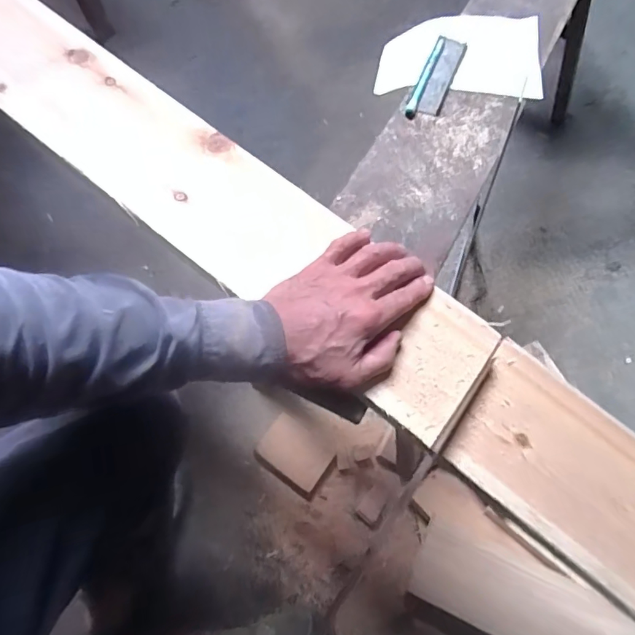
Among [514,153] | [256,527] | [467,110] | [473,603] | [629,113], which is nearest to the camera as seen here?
[467,110]

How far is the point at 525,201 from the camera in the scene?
113.5 centimetres

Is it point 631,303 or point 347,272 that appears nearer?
point 347,272

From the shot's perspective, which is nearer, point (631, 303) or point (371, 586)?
point (371, 586)

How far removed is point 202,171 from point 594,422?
42.6 centimetres

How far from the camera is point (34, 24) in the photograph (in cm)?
52.6

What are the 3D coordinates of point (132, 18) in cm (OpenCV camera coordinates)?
(-51.8, -83.6, 135.8)

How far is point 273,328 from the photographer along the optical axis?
14.84 inches

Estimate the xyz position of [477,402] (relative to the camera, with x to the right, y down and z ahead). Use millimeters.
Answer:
(135, 72, 410)

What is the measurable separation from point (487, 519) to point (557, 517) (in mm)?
466

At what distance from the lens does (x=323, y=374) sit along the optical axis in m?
0.382

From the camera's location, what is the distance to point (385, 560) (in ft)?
2.638

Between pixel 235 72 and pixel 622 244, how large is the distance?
1.035 m

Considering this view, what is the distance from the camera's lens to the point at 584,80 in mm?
1300

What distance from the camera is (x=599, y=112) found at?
128.3 centimetres

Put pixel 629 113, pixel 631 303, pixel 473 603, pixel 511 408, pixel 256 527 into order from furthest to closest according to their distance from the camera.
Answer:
pixel 629 113 → pixel 631 303 → pixel 256 527 → pixel 473 603 → pixel 511 408

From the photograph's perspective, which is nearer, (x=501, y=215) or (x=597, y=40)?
(x=501, y=215)

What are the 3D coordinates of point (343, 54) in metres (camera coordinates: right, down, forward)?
(0.066, -0.669, 1.236)

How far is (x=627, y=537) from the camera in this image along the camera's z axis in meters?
0.384

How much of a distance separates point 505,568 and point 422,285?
565 millimetres

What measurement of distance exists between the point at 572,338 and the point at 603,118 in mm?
670

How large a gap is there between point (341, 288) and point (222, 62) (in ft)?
3.679

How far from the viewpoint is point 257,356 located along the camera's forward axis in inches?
14.20
